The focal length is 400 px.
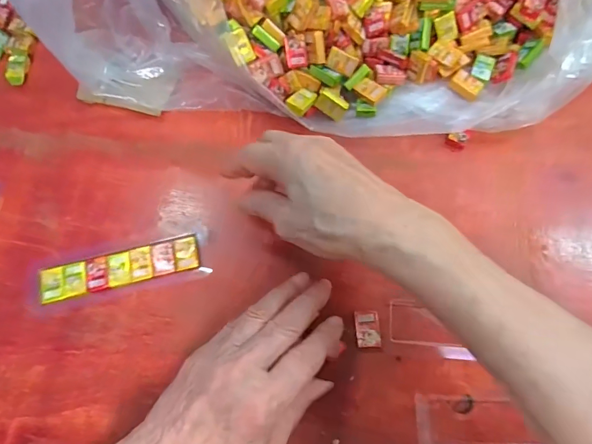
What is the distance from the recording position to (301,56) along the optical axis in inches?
13.34

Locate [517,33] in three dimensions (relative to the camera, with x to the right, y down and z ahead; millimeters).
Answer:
(199, -169, 362)

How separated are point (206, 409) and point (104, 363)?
11.8 centimetres

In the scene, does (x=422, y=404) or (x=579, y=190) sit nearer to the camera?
(x=422, y=404)

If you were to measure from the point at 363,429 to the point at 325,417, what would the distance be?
0.026 meters

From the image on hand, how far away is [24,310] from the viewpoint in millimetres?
307

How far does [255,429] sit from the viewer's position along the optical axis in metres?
0.217

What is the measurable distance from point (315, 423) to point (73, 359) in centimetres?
17.9

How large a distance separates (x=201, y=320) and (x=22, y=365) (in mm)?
133

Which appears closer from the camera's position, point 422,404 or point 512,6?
point 422,404

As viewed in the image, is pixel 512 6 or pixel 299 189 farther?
pixel 512 6

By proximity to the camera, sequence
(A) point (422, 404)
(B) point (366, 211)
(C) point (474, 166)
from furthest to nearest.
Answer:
(C) point (474, 166)
(A) point (422, 404)
(B) point (366, 211)

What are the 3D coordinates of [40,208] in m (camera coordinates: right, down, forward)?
(-0.215, -0.011, 0.340)

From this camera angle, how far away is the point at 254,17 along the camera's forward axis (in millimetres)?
328

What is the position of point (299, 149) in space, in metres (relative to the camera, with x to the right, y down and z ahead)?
(0.002, -0.042, 0.234)

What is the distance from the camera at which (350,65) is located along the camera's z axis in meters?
0.343

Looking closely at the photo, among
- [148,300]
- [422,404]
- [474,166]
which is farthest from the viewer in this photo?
[474,166]

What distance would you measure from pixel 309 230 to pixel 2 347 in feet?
0.830

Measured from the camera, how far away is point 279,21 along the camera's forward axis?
34.1 cm

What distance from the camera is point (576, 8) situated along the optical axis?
0.303m

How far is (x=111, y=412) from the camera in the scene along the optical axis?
27.7 cm

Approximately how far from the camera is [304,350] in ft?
0.809

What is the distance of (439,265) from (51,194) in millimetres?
319
